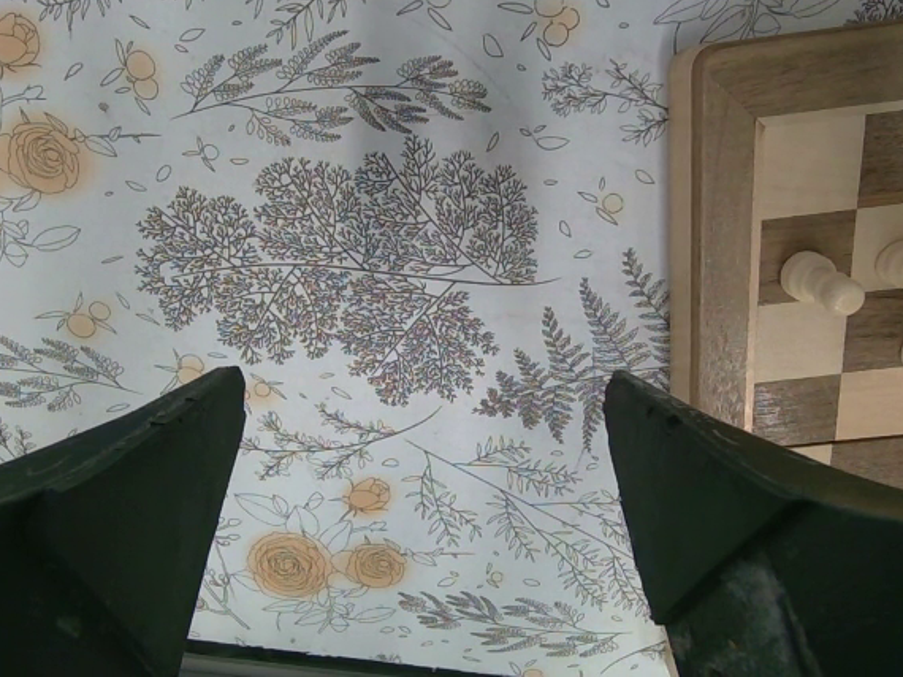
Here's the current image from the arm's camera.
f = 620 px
Question: I need the distance between the fingertips and the pale pawn near (811, 279). (in centimeters) Tell me briefly.
Answer: Around 13.6 cm, I'd say.

Question: Would moving the gripper 5.5 cm in its pointing direction leave it still before the board near (800, 141)? (yes/no)
Answer: yes

